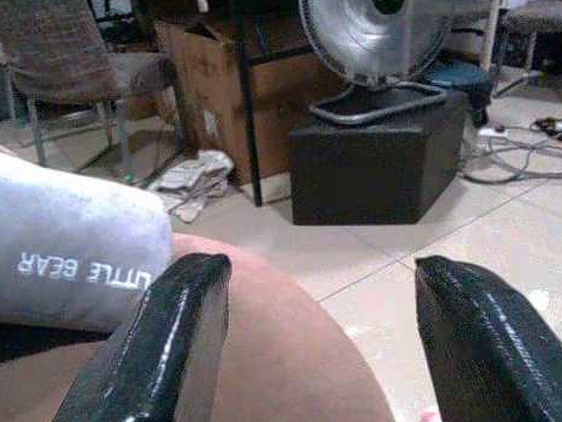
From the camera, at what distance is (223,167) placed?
5.497 feet

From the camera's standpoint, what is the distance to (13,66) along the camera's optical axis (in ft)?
5.274

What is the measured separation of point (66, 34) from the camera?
4.915ft

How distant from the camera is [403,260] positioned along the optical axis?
1.321 metres

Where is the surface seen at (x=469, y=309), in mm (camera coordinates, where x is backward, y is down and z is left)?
(-75, 15, -29)

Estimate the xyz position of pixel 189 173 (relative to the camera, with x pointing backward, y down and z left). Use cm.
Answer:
(-165.3, -12.5, 30.4)

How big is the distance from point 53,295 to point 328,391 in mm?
322

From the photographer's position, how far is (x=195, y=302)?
2.99 inches

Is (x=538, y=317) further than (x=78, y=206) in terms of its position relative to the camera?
No

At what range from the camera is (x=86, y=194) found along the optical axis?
2.051ft

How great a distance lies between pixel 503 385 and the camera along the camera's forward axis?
63 mm

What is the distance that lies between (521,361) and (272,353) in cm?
52.1

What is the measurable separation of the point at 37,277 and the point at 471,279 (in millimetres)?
552

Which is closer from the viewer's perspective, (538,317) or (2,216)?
(538,317)

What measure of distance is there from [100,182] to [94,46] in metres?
1.040

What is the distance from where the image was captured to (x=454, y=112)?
4.876 feet

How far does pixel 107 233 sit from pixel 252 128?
958 mm

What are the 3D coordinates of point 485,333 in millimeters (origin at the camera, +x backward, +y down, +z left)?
(-69, 17, -29)

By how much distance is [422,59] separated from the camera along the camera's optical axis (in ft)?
4.619

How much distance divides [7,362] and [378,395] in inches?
17.32
